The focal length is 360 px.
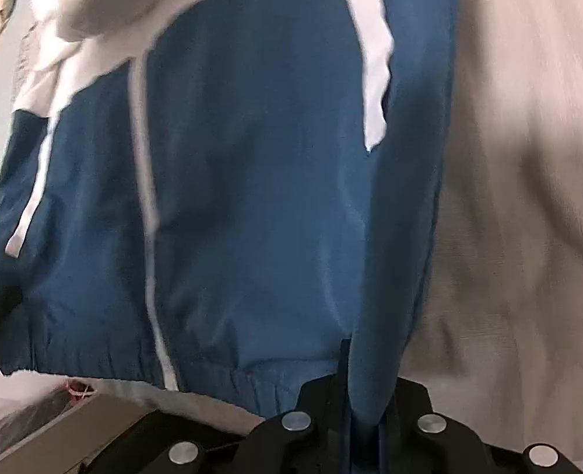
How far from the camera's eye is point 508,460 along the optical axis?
0.174 ft

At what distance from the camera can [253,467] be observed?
5.7 centimetres

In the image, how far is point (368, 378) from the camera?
0.08 m

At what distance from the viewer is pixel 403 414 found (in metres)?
0.07

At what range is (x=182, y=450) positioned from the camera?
0.06m

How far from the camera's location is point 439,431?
2.43 inches

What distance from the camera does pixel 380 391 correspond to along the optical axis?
0.251ft

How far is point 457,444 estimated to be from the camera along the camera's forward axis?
0.06 metres

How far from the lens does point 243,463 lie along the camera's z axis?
0.192ft
